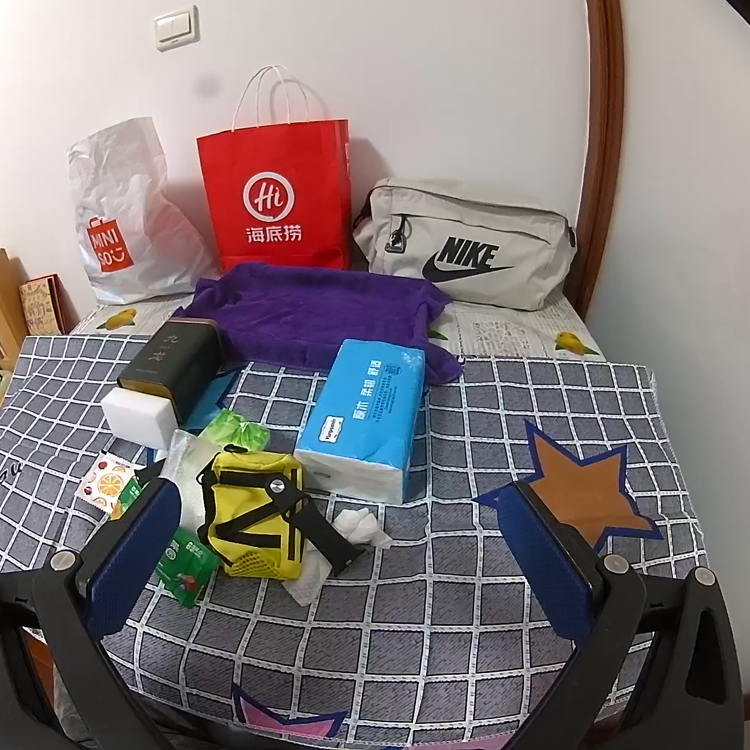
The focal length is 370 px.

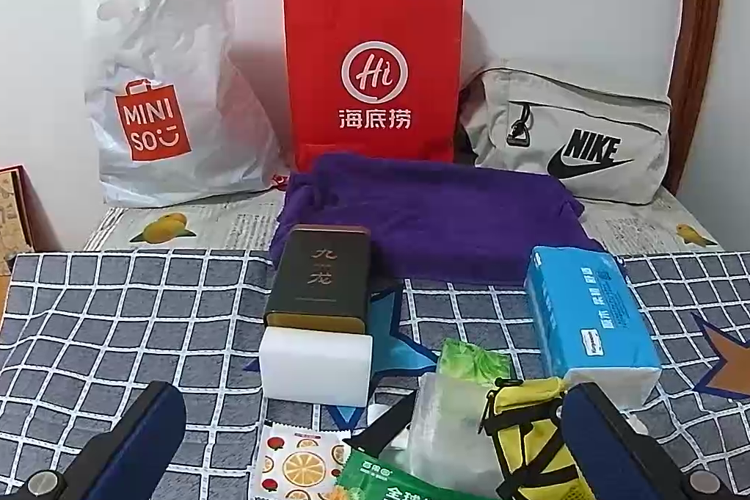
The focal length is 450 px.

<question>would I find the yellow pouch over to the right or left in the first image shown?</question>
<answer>left</answer>
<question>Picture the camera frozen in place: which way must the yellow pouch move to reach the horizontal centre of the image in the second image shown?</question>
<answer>left</answer>
